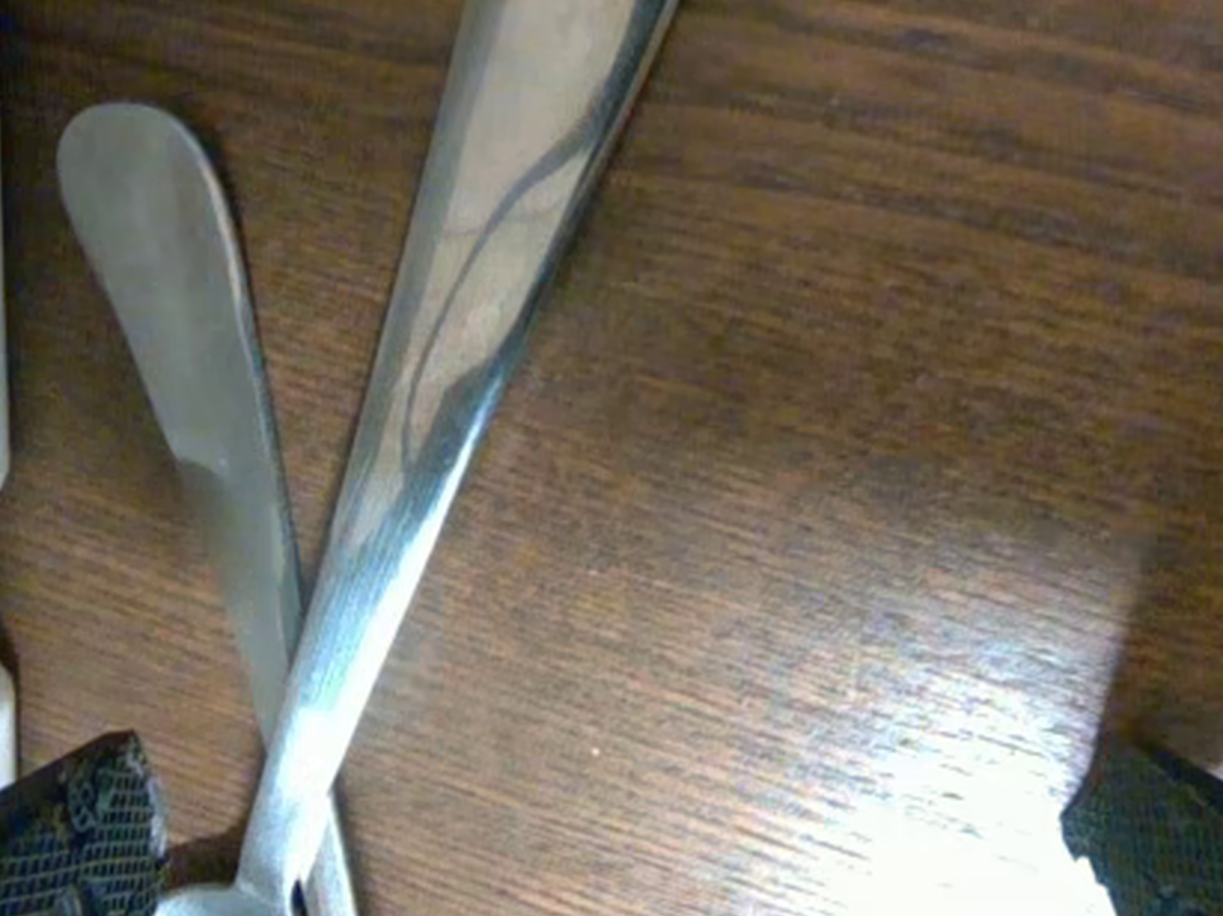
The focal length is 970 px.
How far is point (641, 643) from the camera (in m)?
0.10
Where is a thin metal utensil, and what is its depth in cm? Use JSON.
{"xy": [141, 188], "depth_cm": 10.0}
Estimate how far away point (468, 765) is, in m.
0.11
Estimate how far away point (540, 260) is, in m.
0.09
